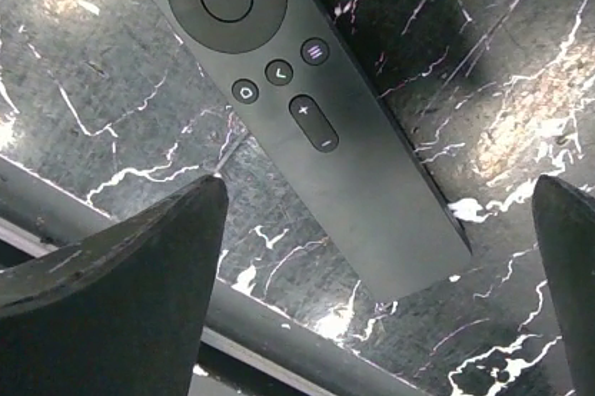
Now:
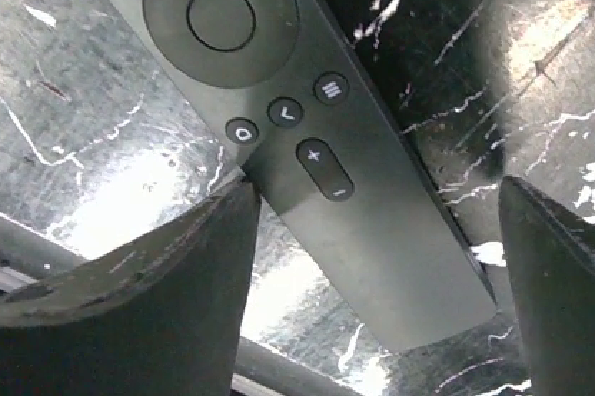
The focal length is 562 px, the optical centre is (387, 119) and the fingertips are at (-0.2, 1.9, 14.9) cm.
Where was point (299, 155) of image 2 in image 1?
[292, 110]
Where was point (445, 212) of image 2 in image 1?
[422, 169]
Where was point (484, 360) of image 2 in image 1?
[471, 321]
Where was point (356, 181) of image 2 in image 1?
[340, 134]
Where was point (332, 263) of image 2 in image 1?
[325, 212]
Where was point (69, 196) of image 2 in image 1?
[105, 163]
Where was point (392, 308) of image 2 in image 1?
[380, 257]
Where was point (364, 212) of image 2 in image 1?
[349, 163]
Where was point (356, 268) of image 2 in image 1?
[346, 216]
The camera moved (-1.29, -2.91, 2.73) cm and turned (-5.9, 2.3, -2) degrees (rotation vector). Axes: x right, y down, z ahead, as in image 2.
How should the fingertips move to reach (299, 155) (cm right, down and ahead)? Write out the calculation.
In image 1: (292, 110)
Lens distortion: small
With the camera's turn undone = (292, 110) rotated by (5.9, -2.3, 2) degrees = (269, 48)
Disparity in y = 48 - 155 = -107 px
Pixels from centre = 48 - 119 = -71 px
Depth = (focal length * move down - pixels from centre * move ahead) / disparity = (562 * (-2.91) - (-71) * 2.73) / (-107) = (-1635.42 - (-193.83)) / (-107) = -1441.59 / (-107) = 13.5 cm
Right of the camera = (x - centre x) * depth / focal length = (299 - 387) * 13.5 / 562 = -2.1 cm
Down from the camera = (y - centre y) * depth / focal length = (155 - 119) * 13.5 / 562 = 0.9 cm
From the fingertips = (right, down, depth) - fingertips = (-2.1, 0.9, 13.5) - (-0.2, 1.9, 14.9) = (-1.9, -1.0, -1.4) cm
Between the fingers? maybe
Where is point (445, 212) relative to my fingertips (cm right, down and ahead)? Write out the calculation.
In image 1: (422, 169)
Lens distortion: small
With the camera's turn undone = (422, 169) rotated by (5.9, -2.3, 2) degrees = (399, 112)
Disparity in y = 112 - 212 = -100 px
Pixels from centre = 112 - 119 = -7 px
Depth = (focal length * move down - pixels from centre * move ahead) / disparity = (562 * (-2.91) - (-7) * 2.73) / (-100) = (-1635.42 - (-19.11)) / (-100) = -1616.31 / (-100) = 16.2 cm
Right of the camera = (x - centre x) * depth / focal length = (445 - 387) * 16.2 / 562 = 1.7 cm
Down from the camera = (y - centre y) * depth / focal length = (212 - 119) * 16.2 / 562 = 2.7 cm
From the fingertips = (right, down, depth) - fingertips = (1.7, 2.7, 16.2) - (-0.2, 1.9, 14.9) = (1.9, 0.8, 1.3) cm
Between the fingers? maybe
